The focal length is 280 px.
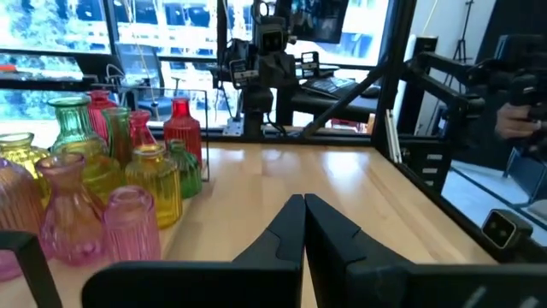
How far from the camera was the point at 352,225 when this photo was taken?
7.8cm

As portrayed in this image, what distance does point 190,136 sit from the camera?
1.495ft

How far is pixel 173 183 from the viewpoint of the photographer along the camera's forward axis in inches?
13.33

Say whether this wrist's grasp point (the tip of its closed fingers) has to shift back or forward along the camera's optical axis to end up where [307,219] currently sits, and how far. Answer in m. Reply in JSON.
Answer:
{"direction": "back", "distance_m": 0.024}

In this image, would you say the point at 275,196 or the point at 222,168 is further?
the point at 222,168

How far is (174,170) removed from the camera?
339mm

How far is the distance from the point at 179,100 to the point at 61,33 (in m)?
3.33

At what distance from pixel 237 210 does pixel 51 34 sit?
3488mm

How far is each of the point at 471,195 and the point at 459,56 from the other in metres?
1.68

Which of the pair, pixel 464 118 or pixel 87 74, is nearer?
pixel 464 118

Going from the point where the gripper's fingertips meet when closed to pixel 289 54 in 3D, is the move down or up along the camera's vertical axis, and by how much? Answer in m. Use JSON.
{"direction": "up", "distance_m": 0.218}

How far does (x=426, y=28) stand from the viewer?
9.658ft

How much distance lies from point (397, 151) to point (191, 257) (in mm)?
569

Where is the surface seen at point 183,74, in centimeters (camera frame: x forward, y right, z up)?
(315.7, -106.1, 94.9)

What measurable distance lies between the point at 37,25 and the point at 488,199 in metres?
4.53

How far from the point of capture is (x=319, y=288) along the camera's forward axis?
3.21 inches

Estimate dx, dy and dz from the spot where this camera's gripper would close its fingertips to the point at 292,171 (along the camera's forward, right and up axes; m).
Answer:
(0.507, 0.027, -0.013)

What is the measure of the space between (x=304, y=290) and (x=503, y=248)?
0.29 meters

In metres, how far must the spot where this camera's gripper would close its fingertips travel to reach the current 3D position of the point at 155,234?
0.23

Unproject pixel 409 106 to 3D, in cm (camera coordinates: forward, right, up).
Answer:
(159.6, 77.5, 29.2)

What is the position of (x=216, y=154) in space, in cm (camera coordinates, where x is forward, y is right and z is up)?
(67.9, -14.5, 0.6)

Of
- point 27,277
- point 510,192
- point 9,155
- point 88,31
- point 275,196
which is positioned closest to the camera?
point 27,277

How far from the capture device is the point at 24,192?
0.26 meters

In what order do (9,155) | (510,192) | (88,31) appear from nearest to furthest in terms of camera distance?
(9,155)
(510,192)
(88,31)

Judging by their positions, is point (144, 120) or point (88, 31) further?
point (88, 31)

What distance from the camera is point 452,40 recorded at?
3.06m

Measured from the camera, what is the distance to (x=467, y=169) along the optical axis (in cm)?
280.3
